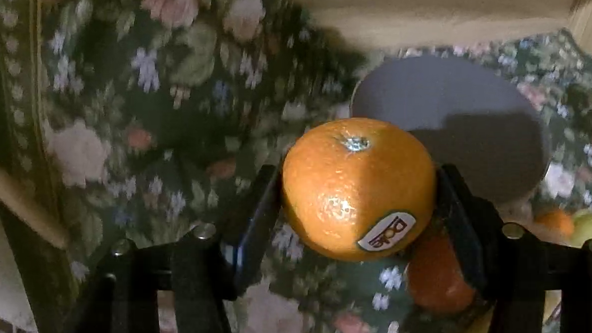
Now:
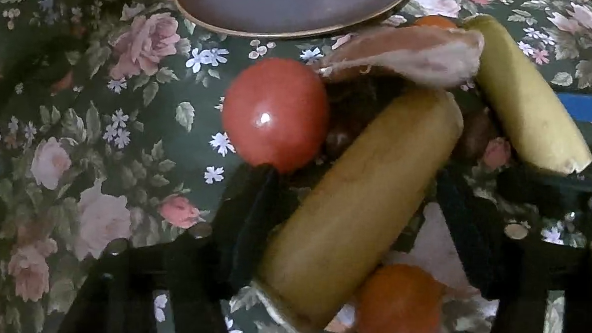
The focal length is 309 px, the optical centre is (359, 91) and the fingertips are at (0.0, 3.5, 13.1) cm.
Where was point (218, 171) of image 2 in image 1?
[384, 299]
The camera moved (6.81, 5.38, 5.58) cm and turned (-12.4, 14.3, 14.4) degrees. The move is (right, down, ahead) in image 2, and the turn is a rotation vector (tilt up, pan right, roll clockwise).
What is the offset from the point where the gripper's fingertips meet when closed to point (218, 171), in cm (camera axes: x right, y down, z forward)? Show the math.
In image 1: (384, 299)
Lens distortion: too large to triangulate
Estimated depth ≈ 13.3 cm
Right of the camera ≈ -6.7 cm
Down from the camera ≈ 3.9 cm
From the fingertips = (right, down, depth) - fingertips = (-6.7, 3.9, 13.3) - (0.0, 3.5, 13.1) = (-6.7, 0.4, 0.2) cm
If I closed now, would that point be between the fingertips? no
